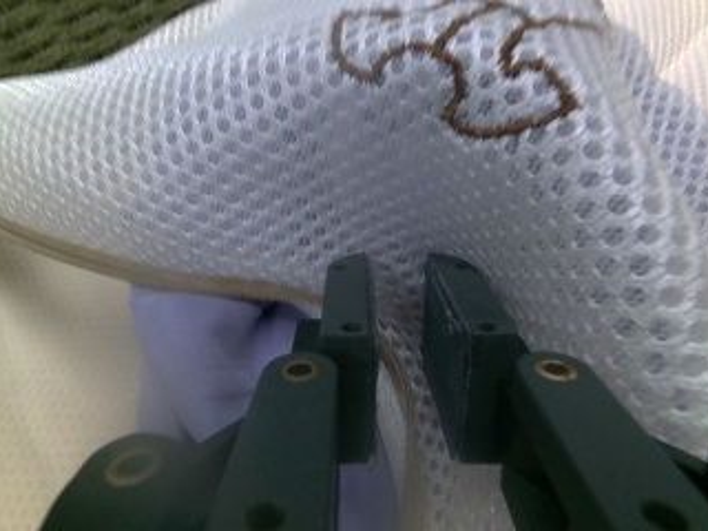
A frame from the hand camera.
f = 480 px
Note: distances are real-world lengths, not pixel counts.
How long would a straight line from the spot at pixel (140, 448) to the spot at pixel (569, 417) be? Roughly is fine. 0.06m
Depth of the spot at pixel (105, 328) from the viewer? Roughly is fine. 0.19m
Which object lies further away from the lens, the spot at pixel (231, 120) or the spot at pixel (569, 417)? The spot at pixel (231, 120)
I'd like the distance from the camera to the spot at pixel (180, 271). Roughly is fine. 0.14m
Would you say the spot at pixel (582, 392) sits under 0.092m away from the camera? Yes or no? Yes
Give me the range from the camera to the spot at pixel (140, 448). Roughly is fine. 0.06m
